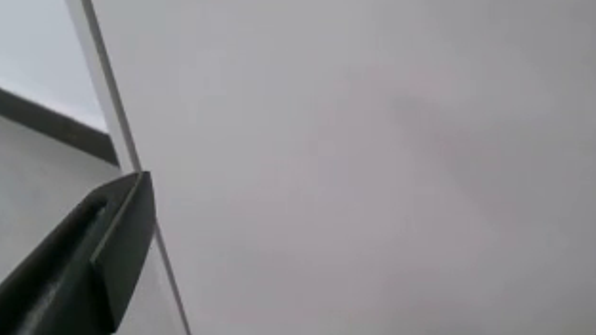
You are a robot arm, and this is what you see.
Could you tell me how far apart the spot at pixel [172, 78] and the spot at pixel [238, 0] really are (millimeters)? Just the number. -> 67
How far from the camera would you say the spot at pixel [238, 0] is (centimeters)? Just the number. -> 24.7
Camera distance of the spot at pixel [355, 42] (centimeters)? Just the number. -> 23.7
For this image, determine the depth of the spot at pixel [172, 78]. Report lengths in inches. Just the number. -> 11.8
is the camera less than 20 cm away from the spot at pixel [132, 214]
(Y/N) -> Y
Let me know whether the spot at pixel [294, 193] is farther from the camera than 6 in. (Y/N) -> Y
